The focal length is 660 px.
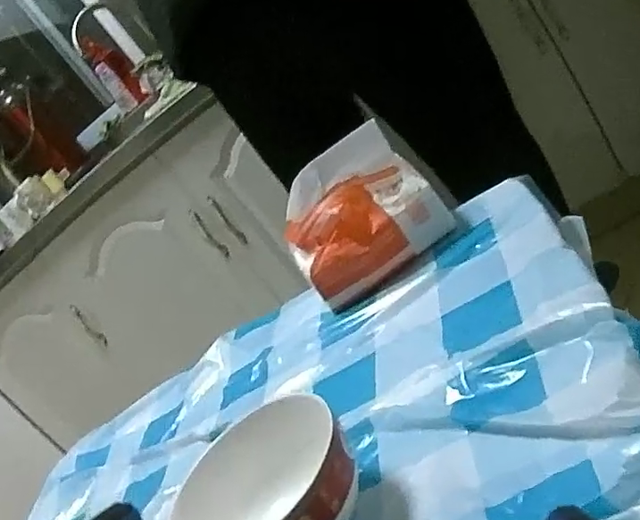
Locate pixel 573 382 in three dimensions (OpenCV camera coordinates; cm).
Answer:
(11.9, 5.5, 29.3)

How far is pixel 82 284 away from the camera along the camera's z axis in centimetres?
138.3

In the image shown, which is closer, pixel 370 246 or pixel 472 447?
pixel 472 447

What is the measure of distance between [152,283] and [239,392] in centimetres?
90.2

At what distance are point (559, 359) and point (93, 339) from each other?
129.4cm

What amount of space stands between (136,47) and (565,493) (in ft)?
5.823

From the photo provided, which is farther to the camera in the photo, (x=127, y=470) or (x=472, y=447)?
(x=127, y=470)

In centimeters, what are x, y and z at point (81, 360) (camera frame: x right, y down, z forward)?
(-55.2, 21.9, 145.9)

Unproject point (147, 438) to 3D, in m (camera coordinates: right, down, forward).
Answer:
(-0.152, 0.152, 0.555)

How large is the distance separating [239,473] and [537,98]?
1.054 meters

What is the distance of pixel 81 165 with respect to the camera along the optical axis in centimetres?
163.9

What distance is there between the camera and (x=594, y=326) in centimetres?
31.4

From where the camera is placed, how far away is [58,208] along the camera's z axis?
131.0cm

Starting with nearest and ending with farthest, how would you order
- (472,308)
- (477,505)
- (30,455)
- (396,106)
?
(477,505) → (472,308) → (396,106) → (30,455)

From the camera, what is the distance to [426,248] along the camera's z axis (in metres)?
0.520

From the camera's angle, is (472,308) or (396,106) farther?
(396,106)

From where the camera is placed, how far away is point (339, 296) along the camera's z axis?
516 millimetres

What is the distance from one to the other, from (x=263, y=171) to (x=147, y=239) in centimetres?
28.0

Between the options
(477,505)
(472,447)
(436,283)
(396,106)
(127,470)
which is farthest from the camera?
(396,106)

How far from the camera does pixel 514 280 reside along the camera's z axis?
15.89 inches

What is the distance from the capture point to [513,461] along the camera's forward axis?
11.05 inches

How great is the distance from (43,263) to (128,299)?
0.691 feet

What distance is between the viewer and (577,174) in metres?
1.256
